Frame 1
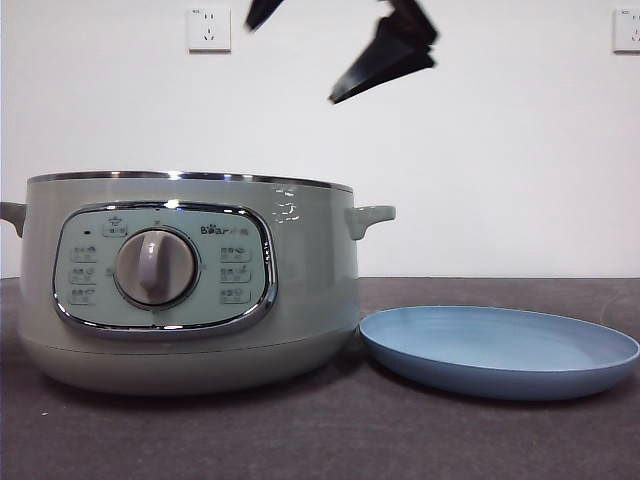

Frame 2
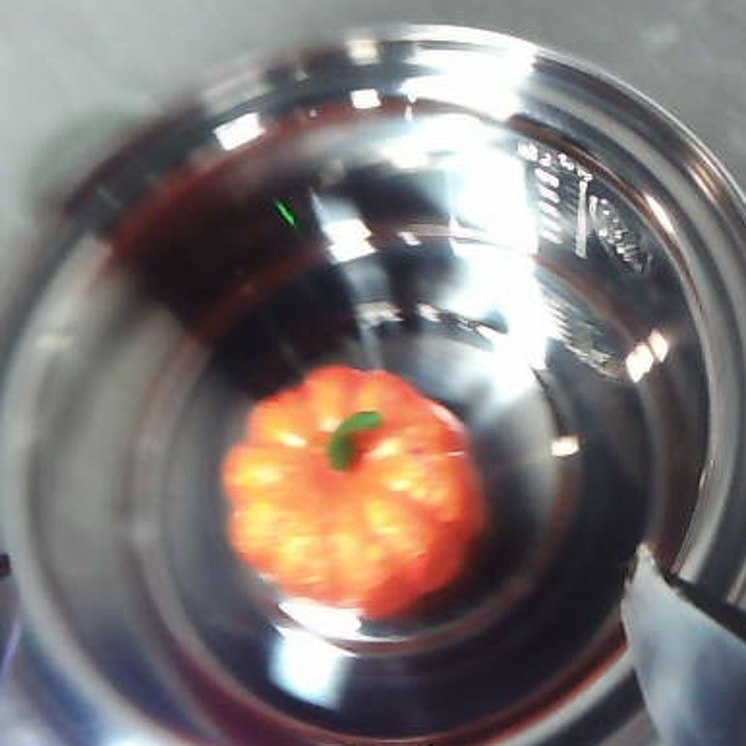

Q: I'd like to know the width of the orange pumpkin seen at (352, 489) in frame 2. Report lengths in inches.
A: 4
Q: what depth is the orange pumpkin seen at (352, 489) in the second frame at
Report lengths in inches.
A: 11
